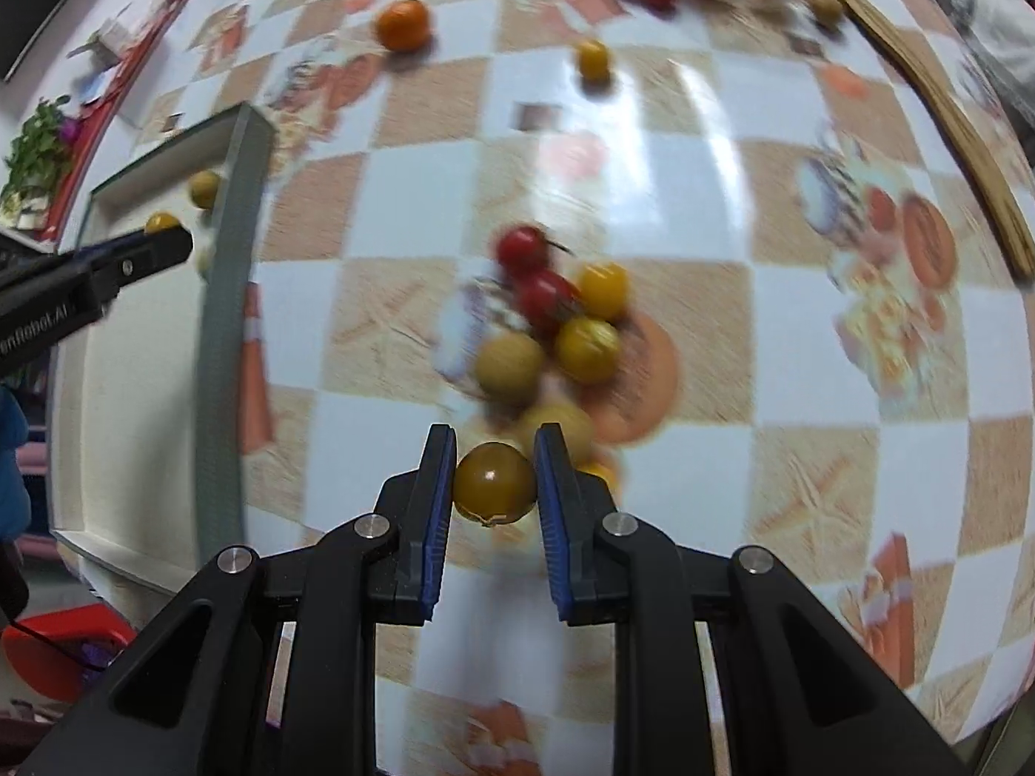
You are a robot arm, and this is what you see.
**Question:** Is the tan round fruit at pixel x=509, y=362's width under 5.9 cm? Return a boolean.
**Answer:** True

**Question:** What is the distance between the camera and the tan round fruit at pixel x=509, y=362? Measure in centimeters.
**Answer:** ~16.4 cm

